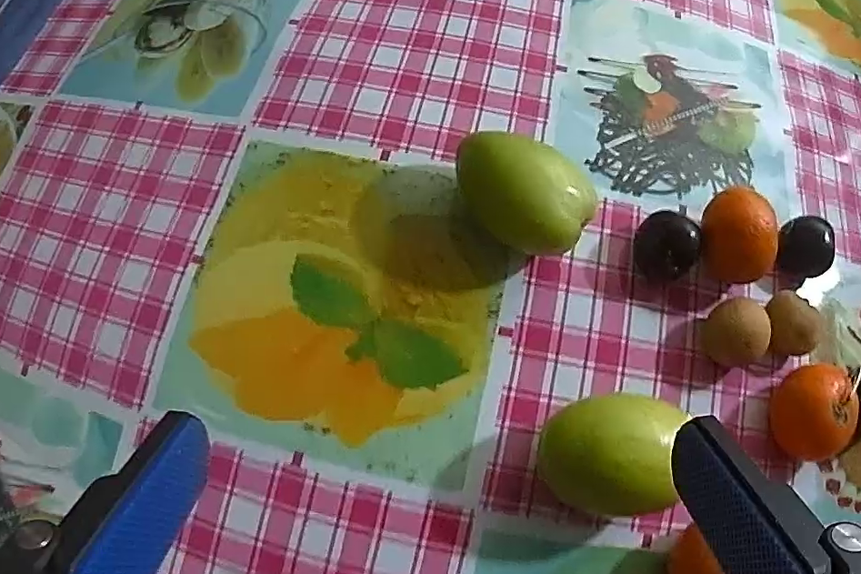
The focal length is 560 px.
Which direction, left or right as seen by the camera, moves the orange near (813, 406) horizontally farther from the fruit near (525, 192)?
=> Right.
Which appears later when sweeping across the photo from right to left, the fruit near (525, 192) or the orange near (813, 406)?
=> The fruit.
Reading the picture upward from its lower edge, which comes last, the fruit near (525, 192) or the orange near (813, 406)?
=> The fruit.
